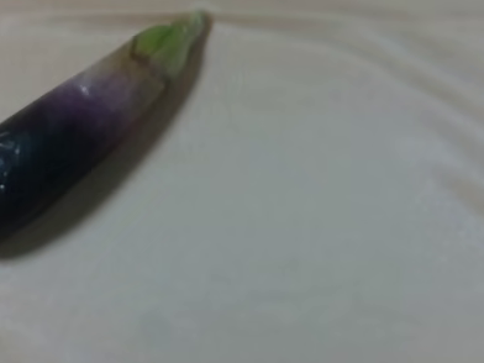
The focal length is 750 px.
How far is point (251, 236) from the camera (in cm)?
38.1
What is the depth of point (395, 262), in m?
0.373
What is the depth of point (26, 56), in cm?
40.1
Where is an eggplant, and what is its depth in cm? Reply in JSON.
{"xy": [4, 179], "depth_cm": 35.4}
